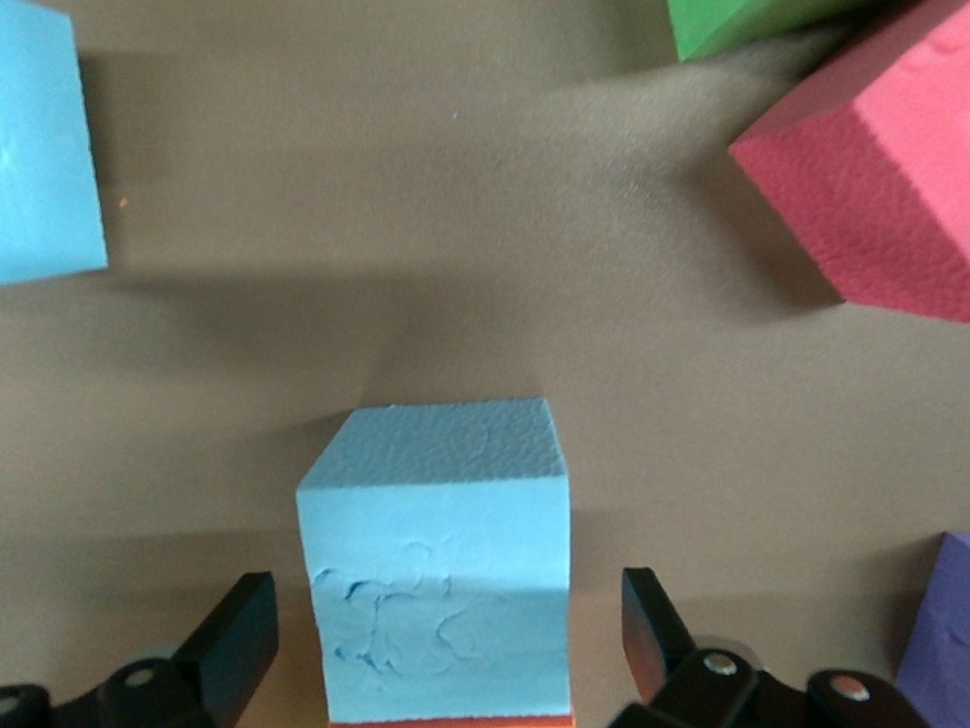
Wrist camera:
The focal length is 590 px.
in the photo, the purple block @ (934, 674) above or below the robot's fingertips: Below.
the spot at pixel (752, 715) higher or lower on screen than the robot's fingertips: Lower.
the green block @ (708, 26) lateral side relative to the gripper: Right.
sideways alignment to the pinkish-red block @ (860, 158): Right 3.4 inches.
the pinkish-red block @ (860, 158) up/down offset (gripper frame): Up 4.2 inches.
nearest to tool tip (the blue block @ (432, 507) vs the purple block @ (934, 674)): The blue block.
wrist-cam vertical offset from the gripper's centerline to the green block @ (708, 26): Up 5.6 inches.
